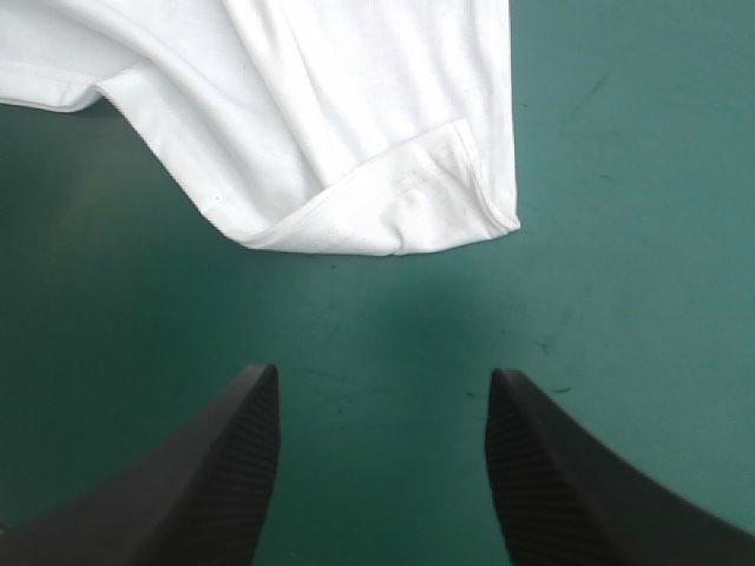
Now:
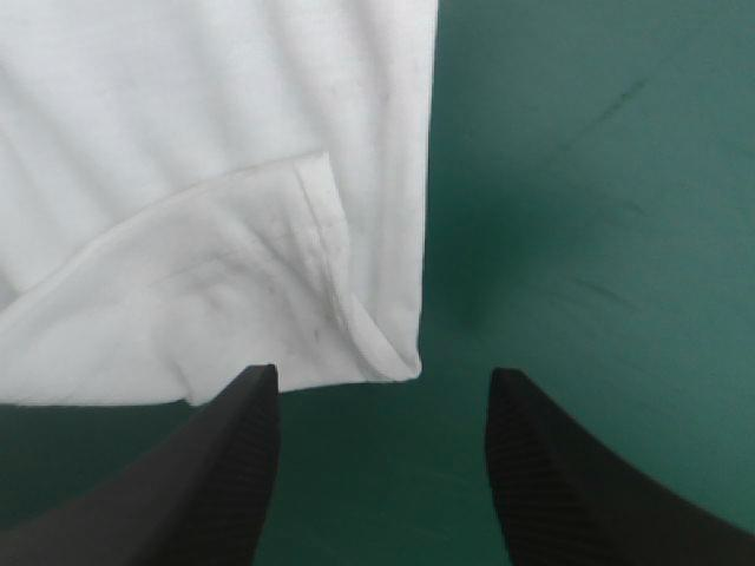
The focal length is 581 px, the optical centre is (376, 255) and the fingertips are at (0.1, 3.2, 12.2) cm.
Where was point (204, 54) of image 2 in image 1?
[407, 84]
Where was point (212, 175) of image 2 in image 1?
[411, 136]
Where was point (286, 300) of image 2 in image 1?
[447, 195]
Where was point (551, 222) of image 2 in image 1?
[573, 144]
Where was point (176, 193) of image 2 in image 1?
[394, 146]
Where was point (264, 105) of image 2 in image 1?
[435, 101]
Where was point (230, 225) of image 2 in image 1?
[420, 155]
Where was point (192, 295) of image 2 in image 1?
[401, 195]
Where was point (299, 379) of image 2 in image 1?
[455, 237]
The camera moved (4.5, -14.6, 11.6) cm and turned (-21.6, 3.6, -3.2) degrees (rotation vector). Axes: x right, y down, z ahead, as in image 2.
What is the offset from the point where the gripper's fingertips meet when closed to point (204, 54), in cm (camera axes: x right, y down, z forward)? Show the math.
In image 1: (407, 84)
Lens distortion: small
Without the rotation = (407, 84) rotated by (21.6, -3.6, 3.2) degrees = (391, -197)
Shift in y = -197 − 54 = -251 px
Pixels from centre = -197 − 255 = -452 px
Depth = (focal length × move down − pixels from centre × move ahead) ÷ shift = (581 × (-14.6) − (-452) × 11.6) ÷ (-251) = (-8482.6 − (-5243.2)) ÷ (-251) = -3239.4 ÷ (-251) = 12.9 cm
Right of the camera = (x − centre x) × depth ÷ focal length = (204 − 376) × 12.9 ÷ 581 = -3.8 cm
Down from the camera = (y − centre y) × depth ÷ focal length = (54 − 255) × 12.9 ÷ 581 = -4.5 cm
Offset = (right, down, depth) − fingertips = (-3.8, -4.5, 12.9) − (0.1, 3.2, 12.2) = (-3.9, -7.7, 0.7) cm
Between the fingers? no
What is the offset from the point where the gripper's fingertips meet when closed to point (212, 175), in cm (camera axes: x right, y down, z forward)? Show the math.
In image 1: (411, 136)
Lens distortion: small
Without the rotation = (411, 136) rotated by (21.6, -3.6, 3.2) degrees = (391, -122)
Shift in y = -122 − 175 = -297 px
Pixels from centre = -122 − 255 = -377 px
Depth = (focal length × move down − pixels from centre × move ahead) ÷ shift = (581 × (-14.6) − (-377) × 11.6) ÷ (-297) = (-8482.6 − (-4373.2)) ÷ (-297) = -4109.4 ÷ (-297) = 13.8 cm
Right of the camera = (x − centre x) × depth ÷ focal length = (212 − 376) × 13.8 ÷ 581 = -3.9 cm
Down from the camera = (y − centre y) × depth ÷ focal length = (175 − 255) × 13.8 ÷ 581 = -1.9 cm
Offset = (right, down, depth) − fingertips = (-3.9, -1.9, 13.8) − (0.1, 3.2, 12.2) = (-4.0, -5.1, 1.6) cm
Between the fingers? no
